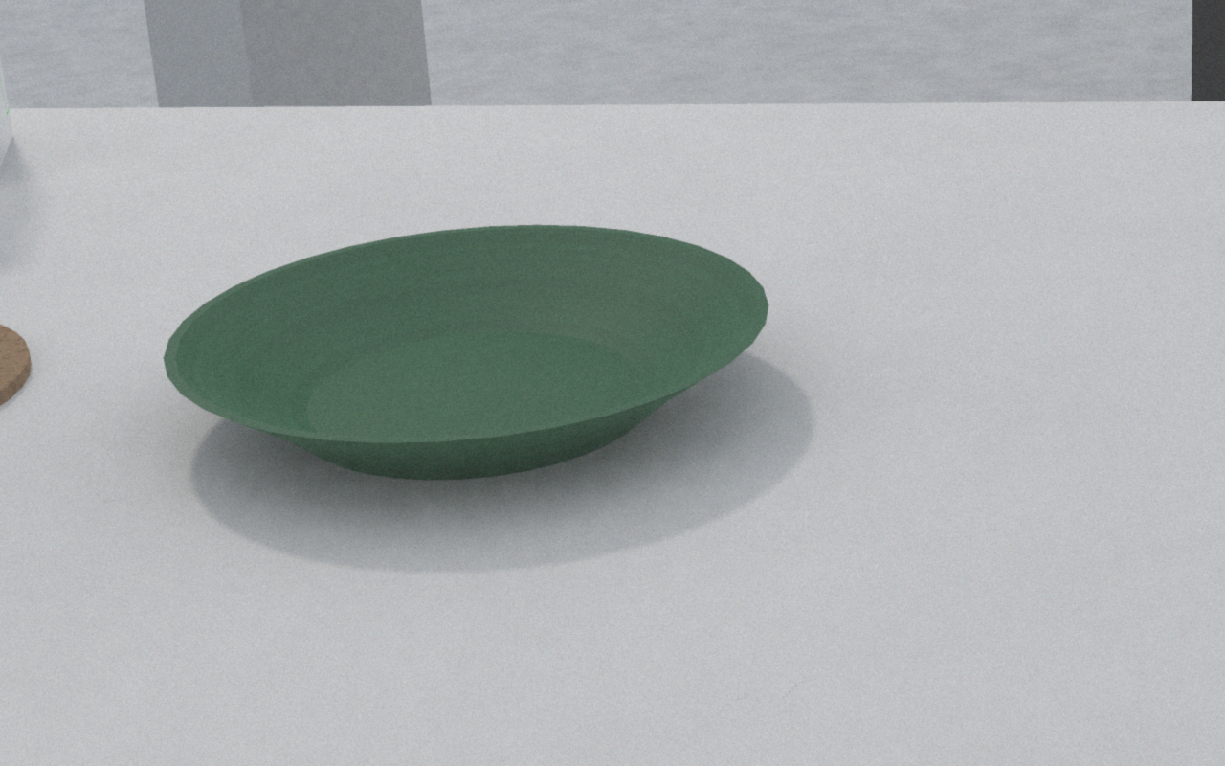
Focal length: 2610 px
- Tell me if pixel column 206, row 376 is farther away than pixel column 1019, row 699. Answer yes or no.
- yes
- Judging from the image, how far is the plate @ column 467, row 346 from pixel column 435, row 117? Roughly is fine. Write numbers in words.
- two hundred forty-five millimetres
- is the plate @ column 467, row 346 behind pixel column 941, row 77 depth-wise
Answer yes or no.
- no
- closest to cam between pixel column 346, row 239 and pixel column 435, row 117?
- pixel column 346, row 239
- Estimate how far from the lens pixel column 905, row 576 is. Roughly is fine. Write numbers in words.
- five hundred seventy-one millimetres
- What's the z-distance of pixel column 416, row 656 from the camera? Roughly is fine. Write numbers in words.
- five hundred fifty-three millimetres
